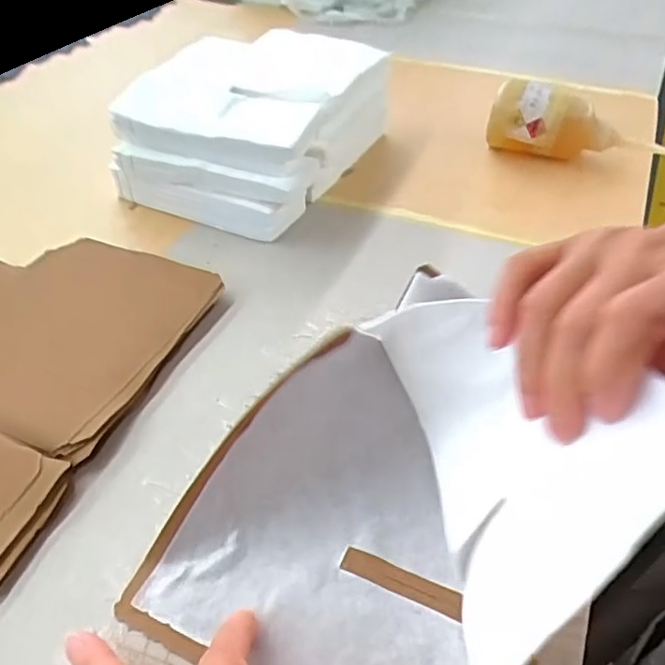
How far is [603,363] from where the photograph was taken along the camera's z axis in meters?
0.22

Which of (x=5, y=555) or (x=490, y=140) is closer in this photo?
(x=5, y=555)

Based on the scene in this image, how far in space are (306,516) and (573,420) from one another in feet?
0.50

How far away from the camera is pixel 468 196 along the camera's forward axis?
54.7cm

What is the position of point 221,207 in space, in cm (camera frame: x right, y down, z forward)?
(-9.4, -10.6, 50.6)

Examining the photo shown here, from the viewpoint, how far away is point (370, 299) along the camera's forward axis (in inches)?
18.26

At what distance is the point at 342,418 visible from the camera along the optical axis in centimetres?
33.4

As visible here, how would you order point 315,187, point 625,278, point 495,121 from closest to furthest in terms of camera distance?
1. point 625,278
2. point 315,187
3. point 495,121

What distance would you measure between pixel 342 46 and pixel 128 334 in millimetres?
356

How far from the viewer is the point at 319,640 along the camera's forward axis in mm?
282

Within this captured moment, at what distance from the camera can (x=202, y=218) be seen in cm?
52.5

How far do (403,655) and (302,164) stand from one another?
36.2cm

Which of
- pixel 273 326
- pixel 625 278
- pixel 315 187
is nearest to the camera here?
pixel 625 278

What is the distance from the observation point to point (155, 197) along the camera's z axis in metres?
0.53

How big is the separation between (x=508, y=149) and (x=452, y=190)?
103mm

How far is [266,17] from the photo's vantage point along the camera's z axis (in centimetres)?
94.3

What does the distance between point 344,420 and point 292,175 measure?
9.08 inches

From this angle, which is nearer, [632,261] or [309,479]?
[632,261]

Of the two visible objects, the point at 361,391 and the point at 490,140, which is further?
the point at 490,140

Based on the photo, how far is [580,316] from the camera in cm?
23.0

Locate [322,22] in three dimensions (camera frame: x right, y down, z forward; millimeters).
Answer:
(-15, -461, 889)

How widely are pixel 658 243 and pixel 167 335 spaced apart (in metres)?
0.32

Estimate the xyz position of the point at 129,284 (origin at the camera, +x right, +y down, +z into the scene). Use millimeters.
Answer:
(-154, -37, 453)
